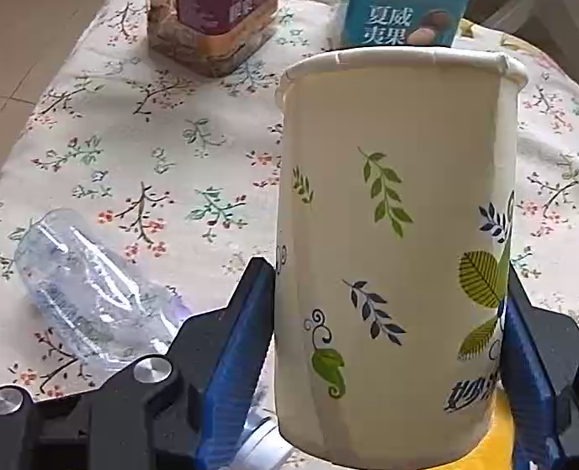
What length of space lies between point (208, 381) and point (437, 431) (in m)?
0.04

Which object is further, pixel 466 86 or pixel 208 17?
pixel 208 17

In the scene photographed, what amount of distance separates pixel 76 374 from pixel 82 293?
5.0cm

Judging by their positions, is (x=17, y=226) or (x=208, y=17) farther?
(x=208, y=17)

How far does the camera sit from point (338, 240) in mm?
93

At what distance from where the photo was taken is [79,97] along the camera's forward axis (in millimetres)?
381

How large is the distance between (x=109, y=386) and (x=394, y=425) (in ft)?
0.17

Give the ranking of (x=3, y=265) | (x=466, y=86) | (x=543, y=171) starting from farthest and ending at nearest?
(x=543, y=171)
(x=3, y=265)
(x=466, y=86)

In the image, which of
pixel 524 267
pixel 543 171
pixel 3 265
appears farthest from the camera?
pixel 543 171

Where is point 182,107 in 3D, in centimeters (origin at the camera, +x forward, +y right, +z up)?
(37.9, -8.3, 9.4)

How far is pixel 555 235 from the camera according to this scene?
1.138ft

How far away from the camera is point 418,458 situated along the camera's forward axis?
0.307 ft

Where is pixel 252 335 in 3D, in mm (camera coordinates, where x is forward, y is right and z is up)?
(100, -7, -20)

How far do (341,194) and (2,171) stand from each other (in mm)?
337

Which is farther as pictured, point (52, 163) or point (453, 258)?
point (52, 163)

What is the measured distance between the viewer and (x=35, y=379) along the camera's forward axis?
0.876 feet

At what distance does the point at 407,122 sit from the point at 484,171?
0.053 ft

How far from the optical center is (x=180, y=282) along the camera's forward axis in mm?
310

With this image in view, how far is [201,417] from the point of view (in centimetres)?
7.7

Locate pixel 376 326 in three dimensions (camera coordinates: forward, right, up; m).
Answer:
(0.091, 0.015, -0.017)

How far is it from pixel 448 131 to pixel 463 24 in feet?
1.45

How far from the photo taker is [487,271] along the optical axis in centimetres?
8.9

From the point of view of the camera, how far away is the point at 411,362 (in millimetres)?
91
